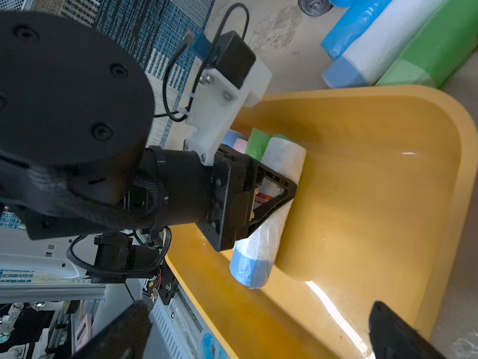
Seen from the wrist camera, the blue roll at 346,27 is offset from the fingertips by 9.8 cm right.
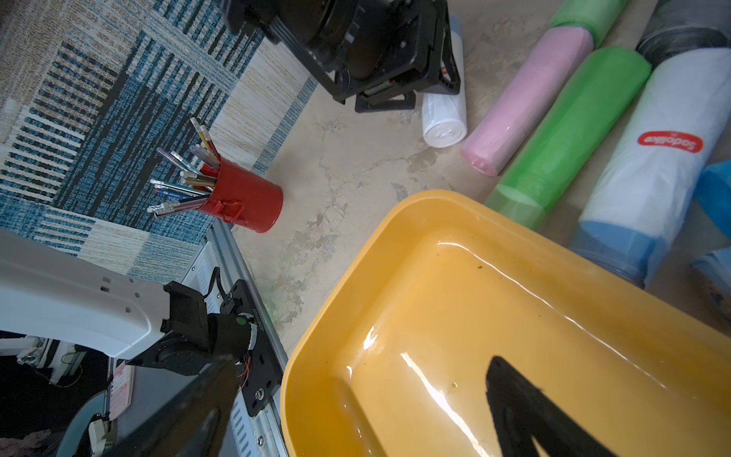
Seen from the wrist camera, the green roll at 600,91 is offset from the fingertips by 18.1 cm right.
